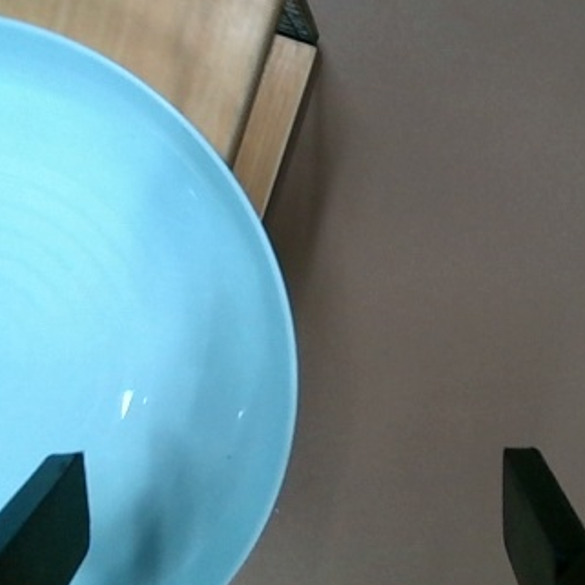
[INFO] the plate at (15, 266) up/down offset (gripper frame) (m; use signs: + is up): 0.040
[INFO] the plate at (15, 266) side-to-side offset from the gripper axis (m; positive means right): -0.077
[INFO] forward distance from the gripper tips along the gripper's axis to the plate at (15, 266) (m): 0.030
